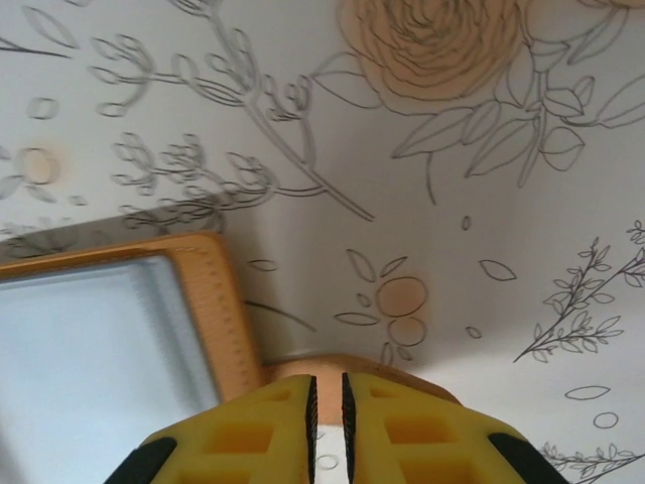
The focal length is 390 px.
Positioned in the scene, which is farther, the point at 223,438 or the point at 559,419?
the point at 559,419

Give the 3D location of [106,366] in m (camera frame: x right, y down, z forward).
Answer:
(-0.055, 0.032, 0.099)

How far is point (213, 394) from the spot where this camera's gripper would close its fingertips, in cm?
3.1

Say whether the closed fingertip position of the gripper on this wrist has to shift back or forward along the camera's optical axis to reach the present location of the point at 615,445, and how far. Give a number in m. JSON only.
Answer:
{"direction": "forward", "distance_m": 0.017}

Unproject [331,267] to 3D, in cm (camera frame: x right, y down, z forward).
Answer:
(0.1, 0.6, 9.8)

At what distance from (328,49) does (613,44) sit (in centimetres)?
5.9

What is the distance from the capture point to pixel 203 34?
3.29 inches

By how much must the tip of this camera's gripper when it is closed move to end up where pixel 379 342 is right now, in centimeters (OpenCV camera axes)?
(1.3, -0.9, 1.1)

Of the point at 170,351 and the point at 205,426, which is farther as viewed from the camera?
the point at 170,351

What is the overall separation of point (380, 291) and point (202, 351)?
0.047 m

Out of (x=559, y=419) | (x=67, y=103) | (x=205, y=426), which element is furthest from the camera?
(x=559, y=419)

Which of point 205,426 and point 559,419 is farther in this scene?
point 559,419

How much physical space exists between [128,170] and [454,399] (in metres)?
0.103

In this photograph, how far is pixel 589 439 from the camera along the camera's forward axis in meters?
0.110

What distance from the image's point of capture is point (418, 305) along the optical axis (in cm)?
10.0

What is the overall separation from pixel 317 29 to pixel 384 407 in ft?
0.252

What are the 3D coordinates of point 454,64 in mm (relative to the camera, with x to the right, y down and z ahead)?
(27, -38, 83)

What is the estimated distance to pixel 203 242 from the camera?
0.296 ft

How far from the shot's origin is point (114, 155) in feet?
0.302

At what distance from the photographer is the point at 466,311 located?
100 millimetres

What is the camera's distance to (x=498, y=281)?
0.098 meters

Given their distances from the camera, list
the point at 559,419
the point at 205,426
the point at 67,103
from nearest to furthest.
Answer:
1. the point at 205,426
2. the point at 67,103
3. the point at 559,419

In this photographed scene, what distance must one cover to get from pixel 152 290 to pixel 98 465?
0.193ft

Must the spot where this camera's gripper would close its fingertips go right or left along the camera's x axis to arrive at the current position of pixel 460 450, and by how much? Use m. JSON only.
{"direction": "right", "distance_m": 0.019}

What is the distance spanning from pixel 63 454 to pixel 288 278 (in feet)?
0.267

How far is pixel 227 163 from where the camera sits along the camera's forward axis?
0.092 meters

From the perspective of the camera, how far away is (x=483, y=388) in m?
0.107
